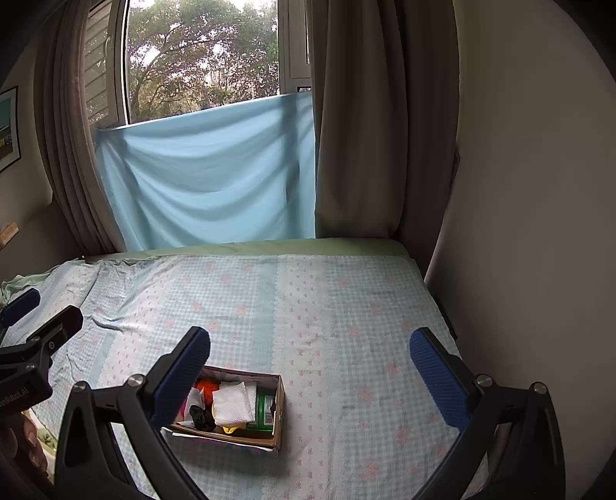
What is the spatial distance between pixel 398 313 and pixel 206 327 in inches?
24.09

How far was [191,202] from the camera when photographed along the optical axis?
111.2 cm

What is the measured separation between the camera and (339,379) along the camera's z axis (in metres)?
0.556

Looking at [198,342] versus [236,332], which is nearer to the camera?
[198,342]

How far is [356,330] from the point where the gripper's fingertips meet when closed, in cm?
58.1

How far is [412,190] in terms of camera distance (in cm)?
85.5

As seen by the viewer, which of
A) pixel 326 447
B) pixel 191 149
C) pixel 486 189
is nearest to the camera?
pixel 326 447

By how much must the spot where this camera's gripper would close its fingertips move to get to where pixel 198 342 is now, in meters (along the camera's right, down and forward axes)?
(-0.053, 0.002, -0.030)

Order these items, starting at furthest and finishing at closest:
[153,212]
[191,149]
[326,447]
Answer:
[153,212] > [191,149] > [326,447]

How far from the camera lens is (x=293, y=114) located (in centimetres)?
88.6

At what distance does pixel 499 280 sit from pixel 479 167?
381 millimetres

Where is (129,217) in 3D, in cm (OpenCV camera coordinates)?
(-108.4, -26.9, 112.1)

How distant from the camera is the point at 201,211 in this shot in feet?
3.762

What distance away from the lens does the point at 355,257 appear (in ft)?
3.049

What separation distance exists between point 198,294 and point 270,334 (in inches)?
12.67

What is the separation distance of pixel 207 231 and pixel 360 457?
1231mm

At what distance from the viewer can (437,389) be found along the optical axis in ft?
0.267

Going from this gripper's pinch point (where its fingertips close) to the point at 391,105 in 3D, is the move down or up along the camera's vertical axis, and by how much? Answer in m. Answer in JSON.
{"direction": "up", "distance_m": 0.546}

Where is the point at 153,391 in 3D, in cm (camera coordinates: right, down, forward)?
(-5.5, 4.6, 6.1)

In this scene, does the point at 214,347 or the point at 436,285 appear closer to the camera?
the point at 214,347

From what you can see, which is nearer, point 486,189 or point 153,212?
point 486,189

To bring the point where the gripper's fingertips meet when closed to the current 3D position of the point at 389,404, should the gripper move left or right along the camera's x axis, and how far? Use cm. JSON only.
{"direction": "right", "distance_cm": 20.0}

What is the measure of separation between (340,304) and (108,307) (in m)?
0.946

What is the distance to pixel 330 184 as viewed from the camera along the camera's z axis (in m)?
0.890

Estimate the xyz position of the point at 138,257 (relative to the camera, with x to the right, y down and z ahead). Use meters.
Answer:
(-0.846, -0.019, 0.959)

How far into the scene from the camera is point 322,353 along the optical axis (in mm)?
617

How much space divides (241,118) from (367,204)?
67.1 centimetres
